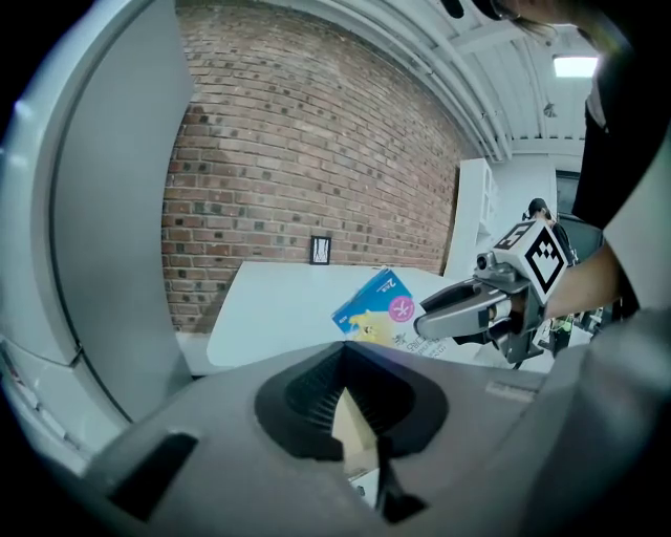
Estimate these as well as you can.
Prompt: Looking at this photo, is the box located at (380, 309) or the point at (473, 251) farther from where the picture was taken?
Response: the point at (473, 251)

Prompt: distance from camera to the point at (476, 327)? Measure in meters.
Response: Roughly 0.125 m from the viewpoint.

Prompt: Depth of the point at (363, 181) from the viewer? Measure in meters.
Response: 0.859 m or so.

